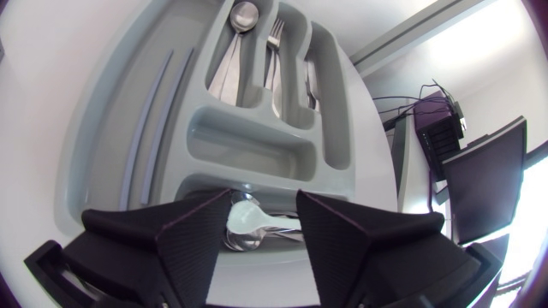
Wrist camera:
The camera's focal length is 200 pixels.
How far back from the lens is the metal spoon near (x=244, y=15)?
23.9 cm
Quick one: depth of the spot at pixel (x=282, y=126)?
17.6 cm
Is it more than 13 cm from the camera to the spot at pixel (x=300, y=127)? Reply YES or NO.
YES
which is nearer, the spot at pixel (x=324, y=180) or the spot at pixel (x=179, y=116)
the spot at pixel (x=179, y=116)
Using depth, how far is the spot at pixel (x=324, y=180) from the metal spoon near (x=244, y=15)?
24.8 cm
How far away does the spot at pixel (x=337, y=138) sit from the point where this was shot?
24.6 cm
Is the distance from the camera to the spot at pixel (x=298, y=44) greater than the distance to the spot at pixel (x=205, y=251)? Reply YES or NO.
YES
